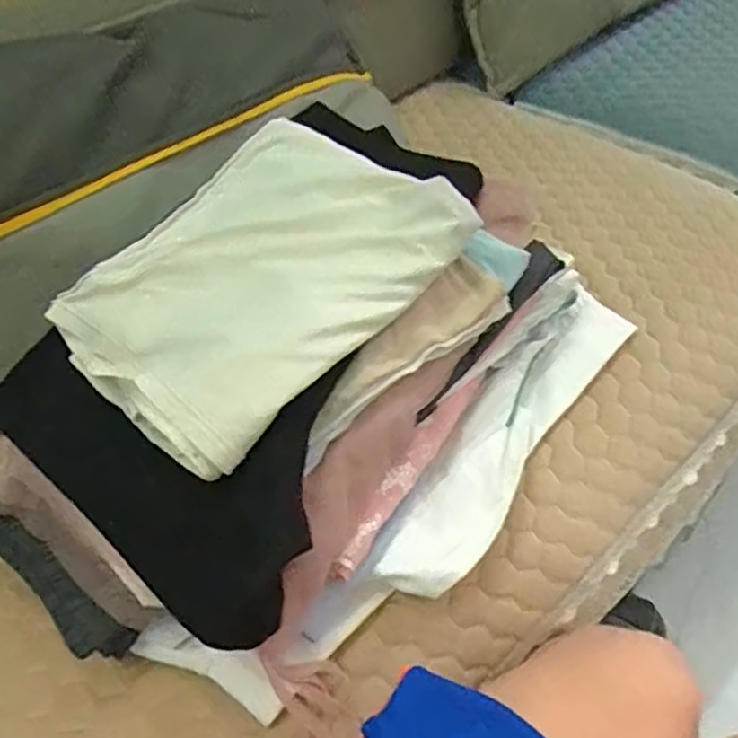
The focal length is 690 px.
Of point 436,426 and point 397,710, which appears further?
point 436,426

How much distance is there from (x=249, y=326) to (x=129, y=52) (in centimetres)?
42.4

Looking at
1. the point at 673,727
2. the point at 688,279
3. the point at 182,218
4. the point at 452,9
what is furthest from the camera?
the point at 452,9

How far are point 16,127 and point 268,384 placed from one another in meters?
0.531

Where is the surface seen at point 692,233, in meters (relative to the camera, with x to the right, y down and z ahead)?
(0.356, -0.149, 0.763)

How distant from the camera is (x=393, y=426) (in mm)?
496

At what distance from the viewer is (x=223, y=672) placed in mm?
470

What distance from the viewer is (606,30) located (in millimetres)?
1107

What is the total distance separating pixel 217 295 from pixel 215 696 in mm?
283

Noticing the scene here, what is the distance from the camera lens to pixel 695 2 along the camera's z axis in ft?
3.848

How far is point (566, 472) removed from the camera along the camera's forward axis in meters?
0.583

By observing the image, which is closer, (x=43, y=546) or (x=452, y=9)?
(x=43, y=546)

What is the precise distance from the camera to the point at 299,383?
1.452 ft

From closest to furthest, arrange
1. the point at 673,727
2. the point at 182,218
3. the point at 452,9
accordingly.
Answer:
the point at 673,727
the point at 182,218
the point at 452,9

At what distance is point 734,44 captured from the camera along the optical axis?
1.057 m

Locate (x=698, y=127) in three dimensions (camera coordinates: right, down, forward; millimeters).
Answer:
(458, -336, 965)

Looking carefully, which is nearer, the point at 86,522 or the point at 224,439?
the point at 224,439

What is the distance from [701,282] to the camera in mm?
706

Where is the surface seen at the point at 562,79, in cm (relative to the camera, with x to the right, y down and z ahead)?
(29.4, -44.0, 105.2)

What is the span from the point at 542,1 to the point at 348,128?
1.536 feet

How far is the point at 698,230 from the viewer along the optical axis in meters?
0.766

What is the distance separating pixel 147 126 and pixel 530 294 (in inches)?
19.44

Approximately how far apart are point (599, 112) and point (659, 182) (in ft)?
0.792
